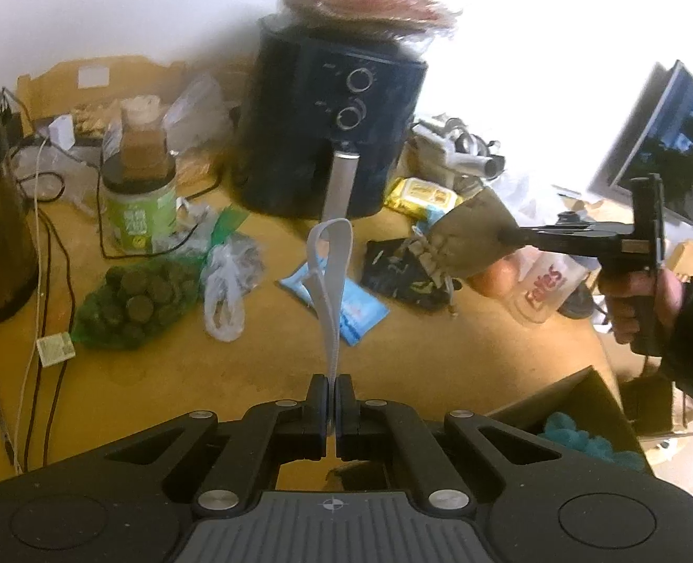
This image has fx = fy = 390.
**Question:** Do you think the spot at [530, 368] or the spot at [234, 435] is closer to the camera?
(A) the spot at [234, 435]
(B) the spot at [530, 368]
**Answer:** A

**Question:** Do you think the spot at [227, 416] or the spot at [399, 532] is closer to the camera?
(A) the spot at [227, 416]
(B) the spot at [399, 532]
**Answer:** B

**Question:** How much is the distance from the spot at [399, 532] to the spot at [234, 435]?
(A) 2.5cm
(B) 4.8cm
(C) 9.5cm
**Answer:** B

**Question:** How far into the scene is the spot at [277, 109], counting from the camera?
(A) 20.7cm
(B) 9.5cm
(C) 44.9cm
**Answer:** C

**Question:** Can you tell how far the spot at [389, 163] is from the camera?
(A) 13.3cm
(B) 54.8cm
(C) 111.5cm
(D) 27.0cm
**Answer:** B

**Question:** How far is the spot at [227, 416] located from the spot at [127, 381]?
(A) 10.9cm
(B) 3.3cm
(C) 6.0cm
**Answer:** A

**Question:** How far from the camera would you say the spot at [127, 381] is?
(A) 73.1cm
(B) 343.0cm
(C) 158.3cm
(D) 33.7cm
**Answer:** D

**Question:** Any idea how far the spot at [277, 109] is from the spot at [530, 368]?
(A) 48.3cm
(B) 24.3cm
(C) 96.2cm
**Answer:** A

